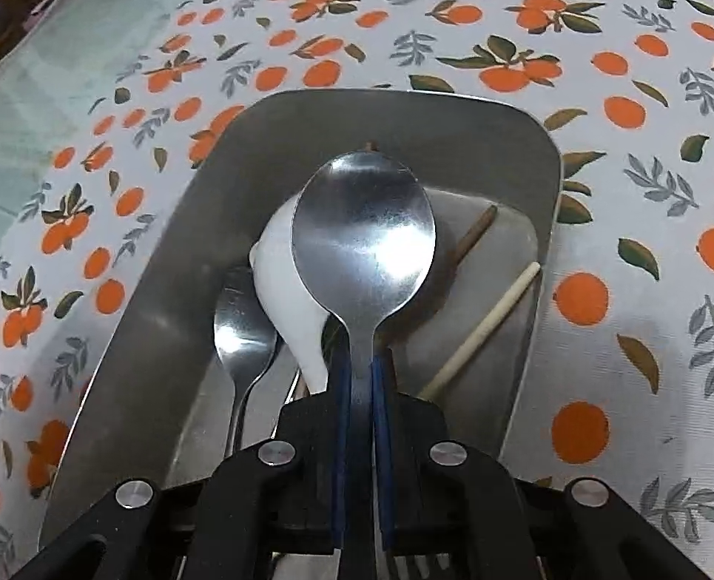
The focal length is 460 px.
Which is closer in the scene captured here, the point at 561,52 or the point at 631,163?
the point at 631,163

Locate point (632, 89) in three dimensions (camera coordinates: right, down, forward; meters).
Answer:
(0.141, -0.099, 0.185)

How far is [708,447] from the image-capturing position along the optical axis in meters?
0.12

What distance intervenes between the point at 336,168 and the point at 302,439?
0.272 feet

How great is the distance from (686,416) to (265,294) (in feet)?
0.51

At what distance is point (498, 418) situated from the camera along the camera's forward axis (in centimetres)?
14.5

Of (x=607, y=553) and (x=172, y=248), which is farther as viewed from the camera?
(x=172, y=248)

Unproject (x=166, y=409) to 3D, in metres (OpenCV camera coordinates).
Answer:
(-0.073, 0.047, 0.162)

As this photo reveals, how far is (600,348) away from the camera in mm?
144

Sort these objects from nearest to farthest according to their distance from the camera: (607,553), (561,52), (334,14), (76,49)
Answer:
1. (607,553)
2. (561,52)
3. (334,14)
4. (76,49)

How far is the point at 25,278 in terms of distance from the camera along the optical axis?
24.7 centimetres

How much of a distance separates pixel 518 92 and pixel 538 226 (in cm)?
8.6

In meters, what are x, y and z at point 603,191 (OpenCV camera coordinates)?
(0.103, -0.039, 0.168)

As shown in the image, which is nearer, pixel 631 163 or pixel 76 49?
pixel 631 163

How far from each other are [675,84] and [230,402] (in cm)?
26.5

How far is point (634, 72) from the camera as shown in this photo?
7.44 inches

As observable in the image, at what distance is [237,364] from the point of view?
0.577ft

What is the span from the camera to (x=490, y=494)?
7.0 cm

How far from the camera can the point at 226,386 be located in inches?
6.88

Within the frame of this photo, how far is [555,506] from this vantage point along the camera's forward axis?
0.07 meters

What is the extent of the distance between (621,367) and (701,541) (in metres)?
0.07

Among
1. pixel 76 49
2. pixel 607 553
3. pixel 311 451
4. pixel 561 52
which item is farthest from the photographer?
pixel 76 49

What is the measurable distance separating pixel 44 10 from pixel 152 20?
116.3cm
